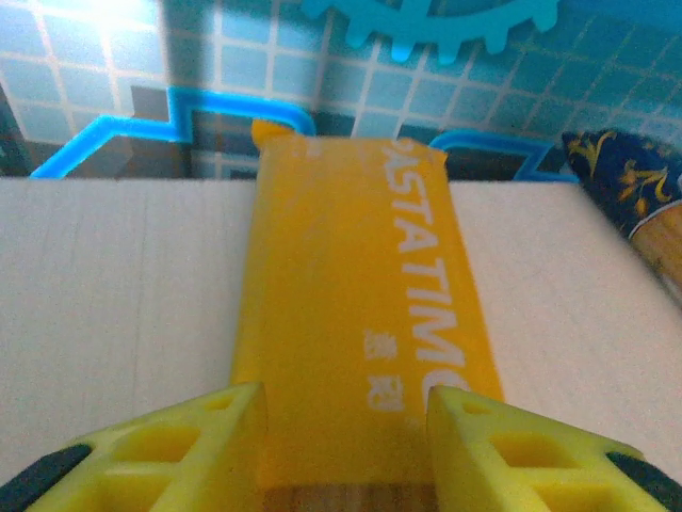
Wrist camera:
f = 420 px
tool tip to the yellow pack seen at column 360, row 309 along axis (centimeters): 3.4
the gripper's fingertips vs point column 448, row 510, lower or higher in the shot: higher
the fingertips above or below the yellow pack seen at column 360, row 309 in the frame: below
